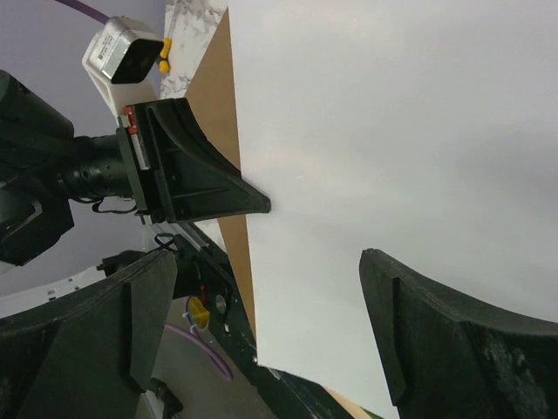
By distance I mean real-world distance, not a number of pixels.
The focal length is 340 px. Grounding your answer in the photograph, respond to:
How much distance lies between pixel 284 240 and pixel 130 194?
14.2cm

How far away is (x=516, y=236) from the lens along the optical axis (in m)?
0.209

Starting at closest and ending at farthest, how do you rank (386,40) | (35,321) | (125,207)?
(35,321)
(386,40)
(125,207)

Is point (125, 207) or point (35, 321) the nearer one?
point (35, 321)

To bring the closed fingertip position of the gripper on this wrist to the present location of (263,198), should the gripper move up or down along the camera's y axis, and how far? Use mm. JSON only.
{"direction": "up", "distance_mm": 30}

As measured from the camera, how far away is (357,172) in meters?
0.258

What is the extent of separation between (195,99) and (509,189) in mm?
460

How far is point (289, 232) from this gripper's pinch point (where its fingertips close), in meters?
0.147

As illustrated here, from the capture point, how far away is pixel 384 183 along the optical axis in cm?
25.5

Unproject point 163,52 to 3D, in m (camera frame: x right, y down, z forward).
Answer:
(-0.209, -0.281, 0.603)

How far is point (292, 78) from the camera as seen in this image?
0.256 meters

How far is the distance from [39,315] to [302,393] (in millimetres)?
379

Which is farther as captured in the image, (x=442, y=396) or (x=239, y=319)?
(x=239, y=319)

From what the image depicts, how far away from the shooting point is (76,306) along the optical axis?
0.085 m

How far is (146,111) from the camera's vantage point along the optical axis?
260mm

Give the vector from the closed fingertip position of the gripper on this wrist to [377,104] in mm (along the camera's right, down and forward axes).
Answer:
(72, -93, 84)

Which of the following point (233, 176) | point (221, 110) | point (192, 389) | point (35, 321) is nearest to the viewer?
point (35, 321)

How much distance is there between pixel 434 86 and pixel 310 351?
0.244m

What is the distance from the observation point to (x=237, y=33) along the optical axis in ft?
0.863

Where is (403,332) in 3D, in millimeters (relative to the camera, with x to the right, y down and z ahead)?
(36, 36, 100)

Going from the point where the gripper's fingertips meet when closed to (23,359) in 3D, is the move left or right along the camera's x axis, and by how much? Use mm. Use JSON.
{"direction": "left", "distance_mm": 41}

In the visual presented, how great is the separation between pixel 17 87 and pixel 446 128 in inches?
11.83

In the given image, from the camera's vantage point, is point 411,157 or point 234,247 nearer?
point 411,157

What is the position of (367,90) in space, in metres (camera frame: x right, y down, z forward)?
(0.059, -0.083, 0.234)

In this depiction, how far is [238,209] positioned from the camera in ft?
0.956

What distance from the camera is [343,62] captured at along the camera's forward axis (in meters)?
0.236

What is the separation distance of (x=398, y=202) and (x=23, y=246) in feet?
1.090
